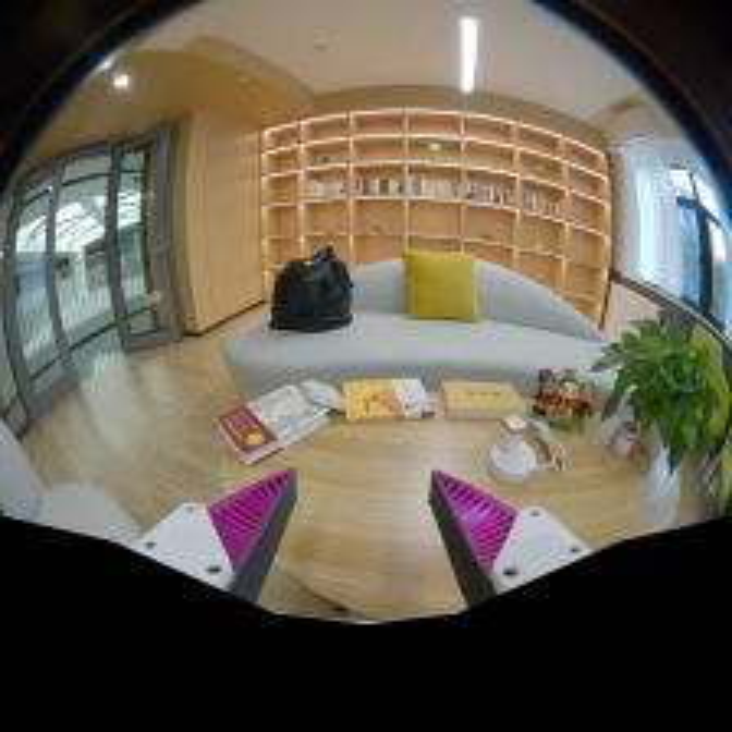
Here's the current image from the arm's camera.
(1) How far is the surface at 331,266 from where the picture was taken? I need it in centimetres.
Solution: 121 cm
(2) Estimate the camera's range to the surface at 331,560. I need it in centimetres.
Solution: 33 cm
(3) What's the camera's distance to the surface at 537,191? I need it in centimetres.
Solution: 213 cm
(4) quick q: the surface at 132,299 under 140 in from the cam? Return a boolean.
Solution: true
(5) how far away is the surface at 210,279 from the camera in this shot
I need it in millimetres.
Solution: 2210 mm
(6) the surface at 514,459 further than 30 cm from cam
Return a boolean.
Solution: true
